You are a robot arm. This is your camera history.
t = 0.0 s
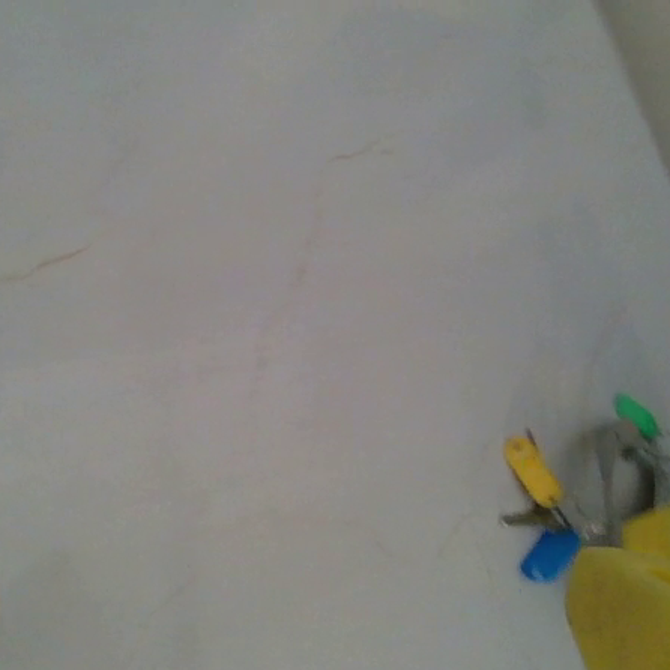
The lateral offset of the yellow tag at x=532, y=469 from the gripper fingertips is 16.7 centimetres right.
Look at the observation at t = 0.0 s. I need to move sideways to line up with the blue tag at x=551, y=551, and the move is 17.5 centimetres right.
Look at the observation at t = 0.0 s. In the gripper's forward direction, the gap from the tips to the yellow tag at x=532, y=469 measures 24.4 centimetres.
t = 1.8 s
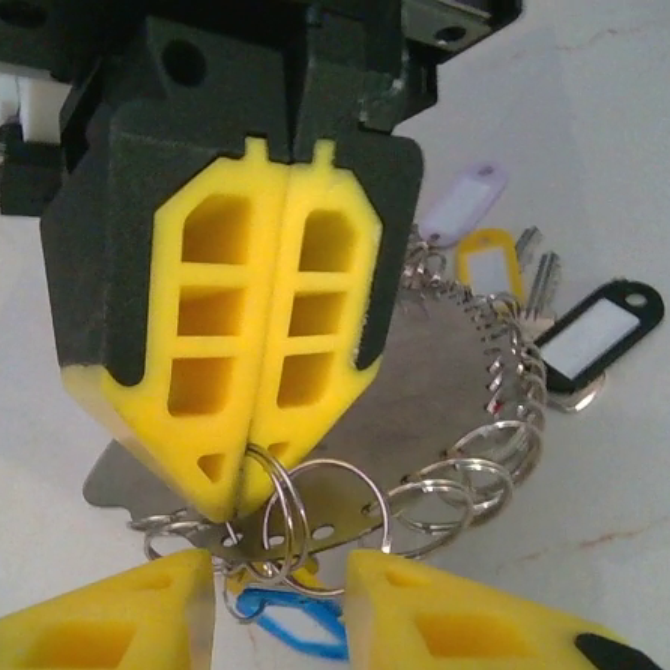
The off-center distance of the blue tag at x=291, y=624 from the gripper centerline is 0.5 centimetres right.
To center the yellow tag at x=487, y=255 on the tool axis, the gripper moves 8.3 centimetres right and 0.8 centimetres up.
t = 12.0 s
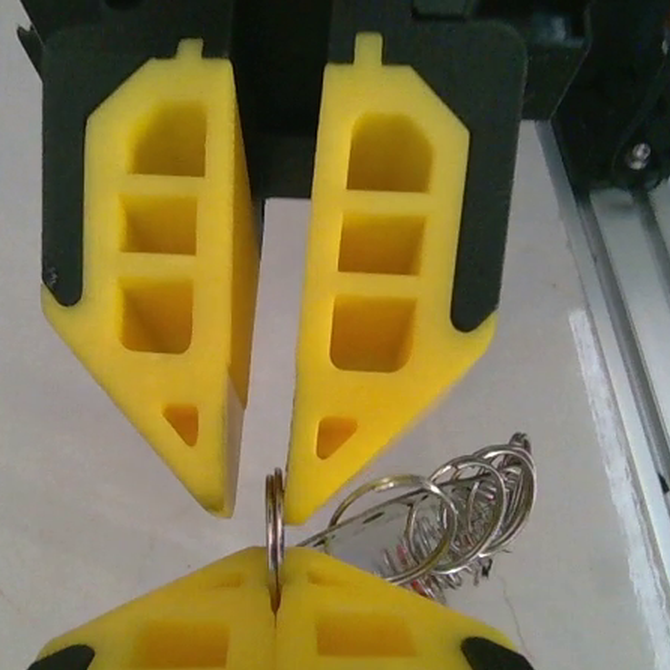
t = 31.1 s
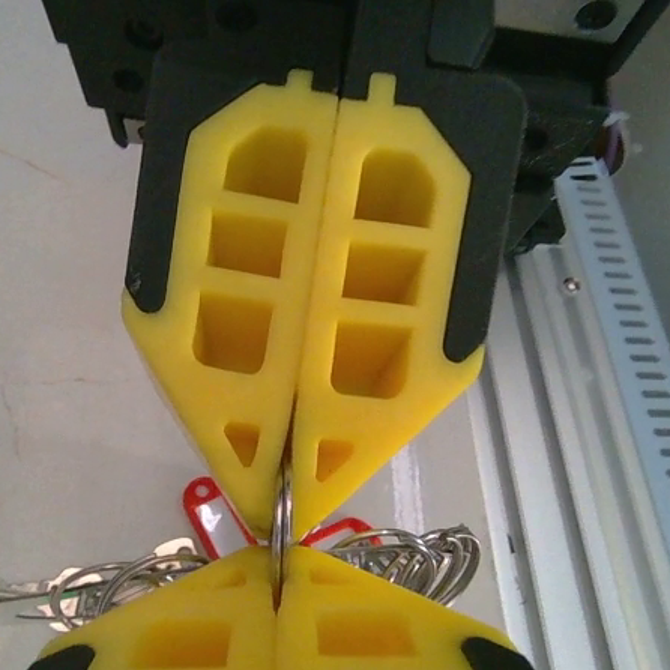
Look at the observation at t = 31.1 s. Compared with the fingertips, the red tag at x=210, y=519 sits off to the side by 2.9 centimetres left.
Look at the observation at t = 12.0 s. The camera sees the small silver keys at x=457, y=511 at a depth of 27.9 centimetres.
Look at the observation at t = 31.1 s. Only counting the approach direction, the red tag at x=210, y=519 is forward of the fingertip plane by 13.6 centimetres.
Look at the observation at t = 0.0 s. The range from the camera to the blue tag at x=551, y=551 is 37.1 centimetres.
